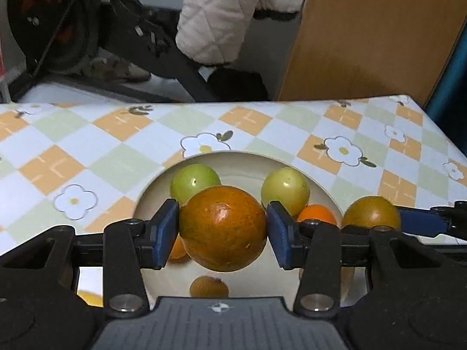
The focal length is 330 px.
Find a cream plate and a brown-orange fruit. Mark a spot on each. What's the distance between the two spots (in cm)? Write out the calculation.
Cream plate: at (241, 160), depth ≈ 33.1 cm
Brown-orange fruit: at (223, 229), depth ≈ 13.3 cm
Offset across the image ≈ 2.2 cm
Depth offset = 33.1 − 13.3 = 19.8 cm
Straight-line distance = √(offset across the image² + depth offset²) = √(2.2² + 19.8²) = 19.9 cm
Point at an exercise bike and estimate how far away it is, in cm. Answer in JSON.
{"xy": [76, 1], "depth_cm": 95.9}
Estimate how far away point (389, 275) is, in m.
0.07
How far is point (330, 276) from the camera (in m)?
0.07
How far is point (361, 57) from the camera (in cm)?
58.0
